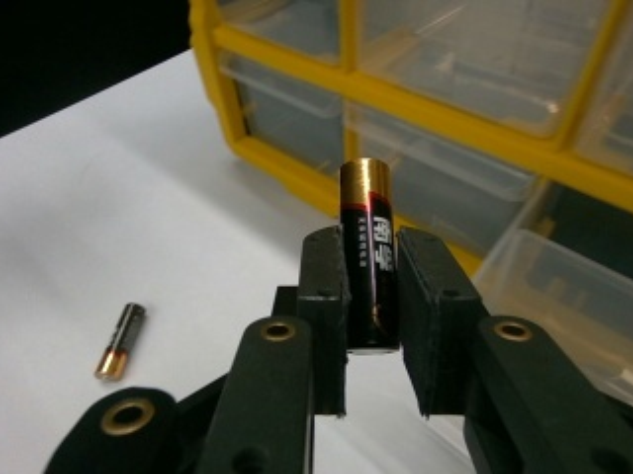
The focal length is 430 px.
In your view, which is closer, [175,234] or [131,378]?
[131,378]

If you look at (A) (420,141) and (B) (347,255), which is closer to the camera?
(B) (347,255)

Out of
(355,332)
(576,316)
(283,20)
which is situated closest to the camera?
(355,332)

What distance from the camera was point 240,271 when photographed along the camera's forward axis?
31.0cm

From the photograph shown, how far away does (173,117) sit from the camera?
1.482 ft

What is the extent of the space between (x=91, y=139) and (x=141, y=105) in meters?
0.066

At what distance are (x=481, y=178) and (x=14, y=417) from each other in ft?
0.968

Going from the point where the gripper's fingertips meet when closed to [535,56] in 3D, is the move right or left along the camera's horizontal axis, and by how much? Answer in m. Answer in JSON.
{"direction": "right", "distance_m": 0.076}

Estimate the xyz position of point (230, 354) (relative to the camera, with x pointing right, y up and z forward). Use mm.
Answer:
(-53, -73, 267)

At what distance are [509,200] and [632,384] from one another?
0.343ft

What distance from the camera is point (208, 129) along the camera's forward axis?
1.418 feet

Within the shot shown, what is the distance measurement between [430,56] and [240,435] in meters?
0.202

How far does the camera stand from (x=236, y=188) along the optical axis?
1.211 ft

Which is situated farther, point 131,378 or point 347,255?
point 131,378

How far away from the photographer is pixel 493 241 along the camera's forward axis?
0.249 meters

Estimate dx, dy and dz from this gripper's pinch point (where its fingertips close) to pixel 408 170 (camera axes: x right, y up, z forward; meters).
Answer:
(0.045, 0.048, 0.154)

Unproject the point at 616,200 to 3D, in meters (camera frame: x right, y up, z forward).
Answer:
(0.127, 0.015, 0.176)

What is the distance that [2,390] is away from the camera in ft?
0.878

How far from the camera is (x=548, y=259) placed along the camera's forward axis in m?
0.182

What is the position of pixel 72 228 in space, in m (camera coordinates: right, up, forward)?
(-0.200, 0.007, 0.358)

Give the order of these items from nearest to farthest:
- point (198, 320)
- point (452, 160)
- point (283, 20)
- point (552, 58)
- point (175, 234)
1. point (552, 58)
2. point (452, 160)
3. point (283, 20)
4. point (198, 320)
5. point (175, 234)

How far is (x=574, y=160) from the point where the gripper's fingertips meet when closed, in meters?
0.126

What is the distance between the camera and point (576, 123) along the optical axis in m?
0.173

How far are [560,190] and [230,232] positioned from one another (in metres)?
0.229

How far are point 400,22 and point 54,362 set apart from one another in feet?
0.936

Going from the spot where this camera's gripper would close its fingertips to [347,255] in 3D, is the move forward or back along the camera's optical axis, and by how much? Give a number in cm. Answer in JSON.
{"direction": "back", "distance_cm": 2.3}

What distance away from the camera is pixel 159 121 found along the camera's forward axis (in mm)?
448
